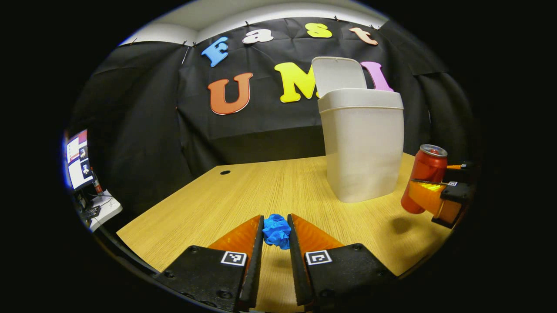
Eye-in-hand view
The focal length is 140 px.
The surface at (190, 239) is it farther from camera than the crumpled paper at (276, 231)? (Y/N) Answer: Y
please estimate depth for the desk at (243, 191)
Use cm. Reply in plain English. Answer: Measured from the camera, the desk at (243, 191) is 40.9 centimetres away.
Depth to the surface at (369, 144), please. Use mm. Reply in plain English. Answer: The distance from the camera to the surface at (369, 144) is 231 millimetres.
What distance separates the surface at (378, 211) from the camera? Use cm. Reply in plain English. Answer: Along the camera's viewing axis, the surface at (378, 211) is 21.4 centimetres out.
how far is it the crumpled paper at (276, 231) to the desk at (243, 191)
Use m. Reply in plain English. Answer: Measured in 3D, the distance from the crumpled paper at (276, 231) to the desk at (243, 191) is 0.318 metres.
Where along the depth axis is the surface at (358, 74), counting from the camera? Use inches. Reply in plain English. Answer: Along the camera's viewing axis, the surface at (358, 74) is 12.3 inches out.
